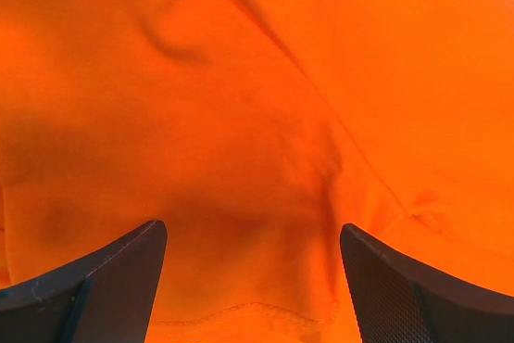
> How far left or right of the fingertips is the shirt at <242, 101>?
3 mm to the left
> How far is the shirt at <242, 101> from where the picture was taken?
142 mm
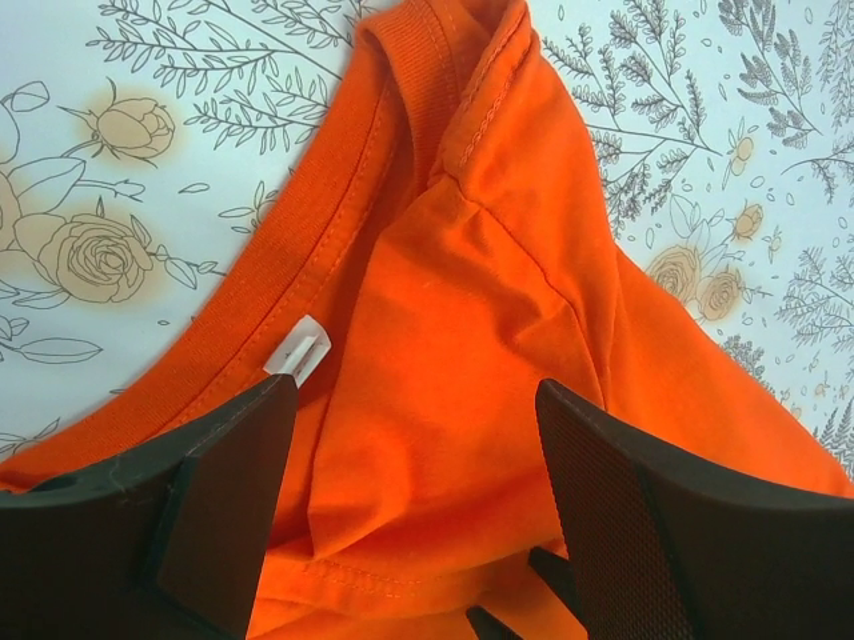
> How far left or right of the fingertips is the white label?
38 mm to the left
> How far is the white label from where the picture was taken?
174 mm
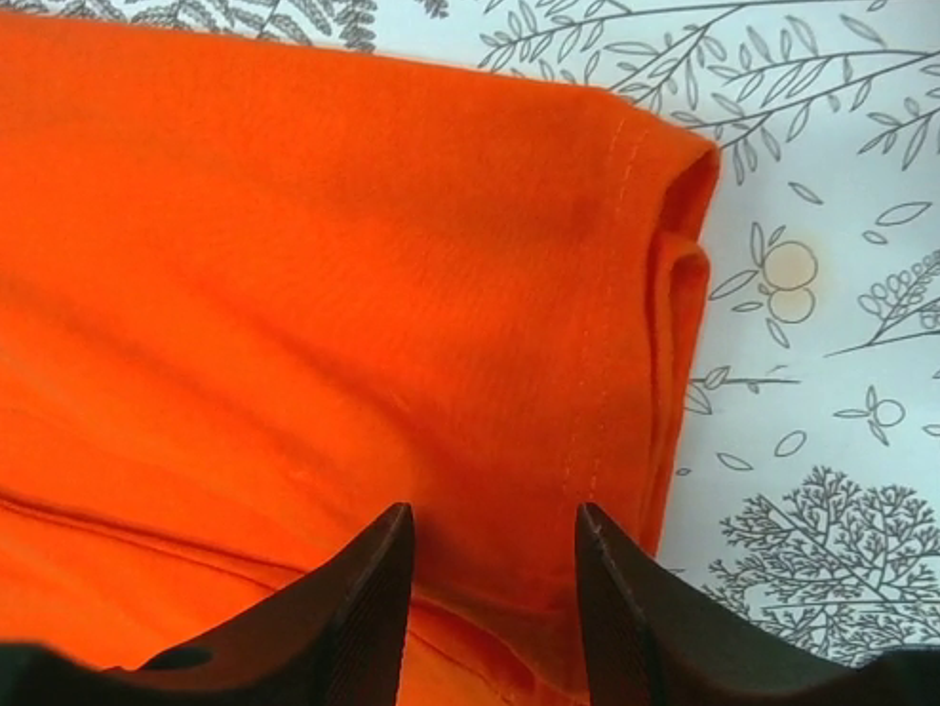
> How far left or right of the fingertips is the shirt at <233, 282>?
63 mm to the left
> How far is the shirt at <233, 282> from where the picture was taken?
180 mm
